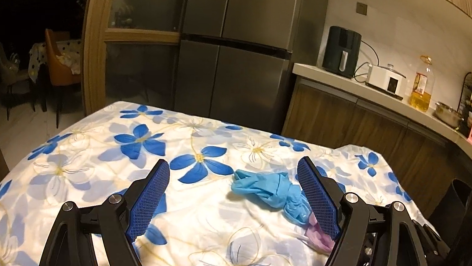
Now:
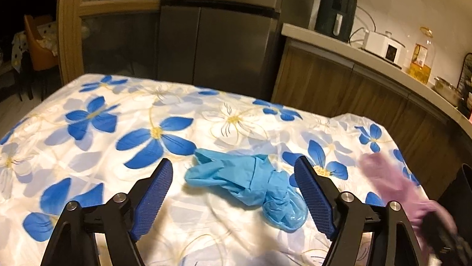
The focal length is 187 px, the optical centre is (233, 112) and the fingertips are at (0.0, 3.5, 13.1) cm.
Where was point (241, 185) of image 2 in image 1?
[271, 192]
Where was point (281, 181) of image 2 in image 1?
[296, 190]
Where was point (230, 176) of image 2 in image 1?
[263, 186]
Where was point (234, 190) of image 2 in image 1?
[265, 196]
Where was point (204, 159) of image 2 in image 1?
[243, 175]
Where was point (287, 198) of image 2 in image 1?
[300, 201]
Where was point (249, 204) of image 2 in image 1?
[275, 206]
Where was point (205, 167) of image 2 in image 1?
[245, 180]
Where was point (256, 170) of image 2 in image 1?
[280, 182]
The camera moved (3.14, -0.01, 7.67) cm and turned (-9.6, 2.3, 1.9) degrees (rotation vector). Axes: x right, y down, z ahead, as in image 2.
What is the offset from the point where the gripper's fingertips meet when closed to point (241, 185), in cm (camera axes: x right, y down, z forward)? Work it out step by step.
Match in image 1: (271, 192)
Lens distortion: too large to triangulate
Depth by eye ≈ 14.3 cm
Right of the camera ≈ 0.6 cm
Down from the camera ≈ 5.9 cm
Offset = (right, down, depth) − fingertips = (0.6, 5.9, 14.3) − (0.0, 3.5, 13.1) = (0.6, 2.4, 1.2) cm
Between the fingers? no
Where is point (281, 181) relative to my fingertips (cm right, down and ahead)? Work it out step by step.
Match in image 1: (296, 190)
Lens distortion: too large to triangulate
Depth by eye ≈ 14.9 cm
Right of the camera ≈ 4.1 cm
Down from the camera ≈ 5.9 cm
Offset = (right, down, depth) − fingertips = (4.1, 5.9, 14.9) − (0.0, 3.5, 13.1) = (4.1, 2.4, 1.8) cm
Between the fingers? no
